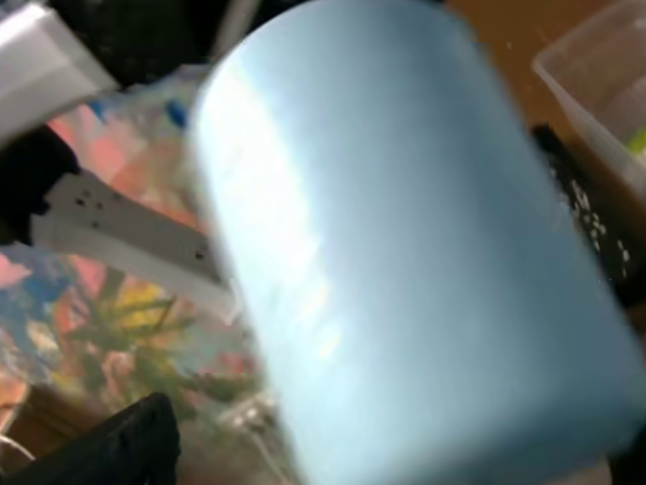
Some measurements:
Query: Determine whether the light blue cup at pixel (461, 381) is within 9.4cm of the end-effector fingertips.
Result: Yes.
